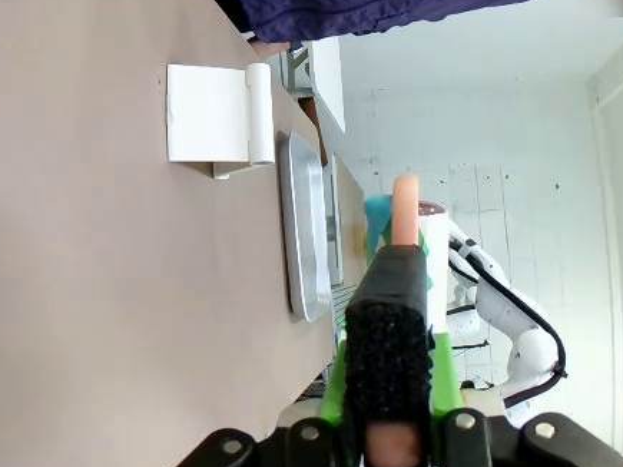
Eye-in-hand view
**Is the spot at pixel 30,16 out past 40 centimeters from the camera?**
Nope

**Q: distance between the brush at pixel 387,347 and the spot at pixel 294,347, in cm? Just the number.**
82.4

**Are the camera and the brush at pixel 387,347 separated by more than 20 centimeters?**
Nope

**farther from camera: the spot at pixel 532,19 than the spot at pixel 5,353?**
Yep

